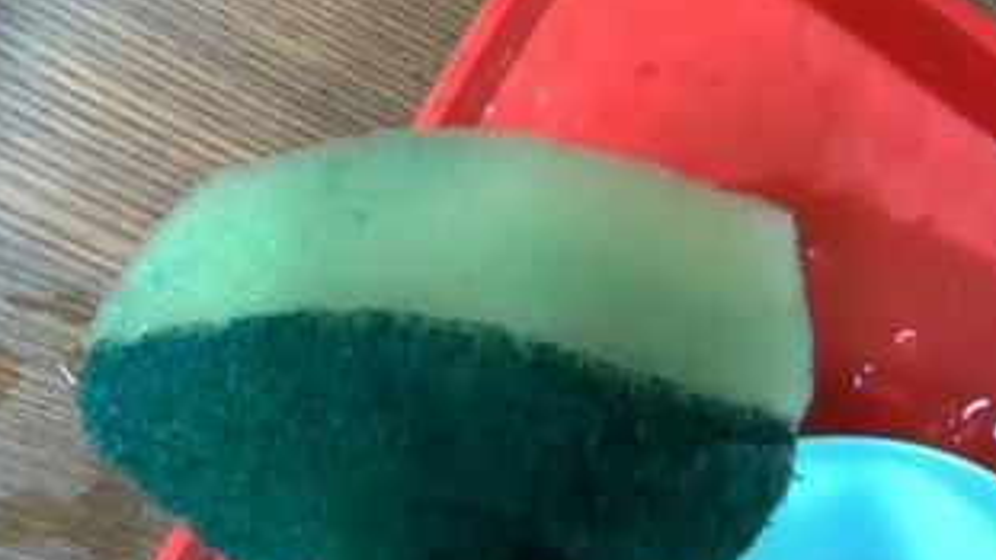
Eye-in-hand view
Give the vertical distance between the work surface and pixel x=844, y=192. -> approx. 0.0 centimeters
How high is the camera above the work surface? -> approx. 21.6 centimeters
